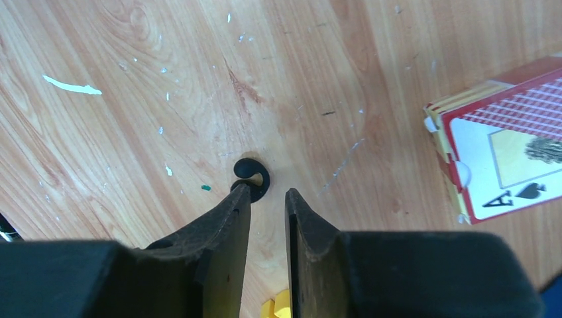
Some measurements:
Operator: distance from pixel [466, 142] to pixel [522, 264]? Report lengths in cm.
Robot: Close to 11.2cm.
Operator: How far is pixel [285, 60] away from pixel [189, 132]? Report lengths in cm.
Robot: 6.9cm
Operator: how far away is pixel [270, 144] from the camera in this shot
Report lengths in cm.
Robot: It's roughly 16.5cm from the lens.
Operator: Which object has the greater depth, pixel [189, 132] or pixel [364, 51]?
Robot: That's pixel [189, 132].
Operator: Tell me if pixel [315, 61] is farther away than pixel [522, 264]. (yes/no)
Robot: No.
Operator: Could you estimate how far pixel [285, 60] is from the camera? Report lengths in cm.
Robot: I'd say 14.6cm.
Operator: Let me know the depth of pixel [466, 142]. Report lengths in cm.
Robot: 13.2cm, roughly.
